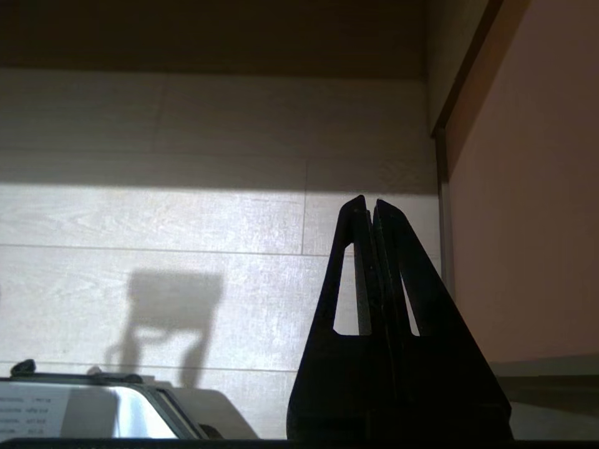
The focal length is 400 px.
depth at the spot at pixel x=567, y=27: 34 centimeters.
real distance the spot at pixel x=473, y=264 to the spot at pixel x=465, y=69: 30 centimeters.
the spot at pixel x=495, y=324 depth: 47 centimeters.
the spot at pixel x=238, y=348 depth: 68 centimeters.
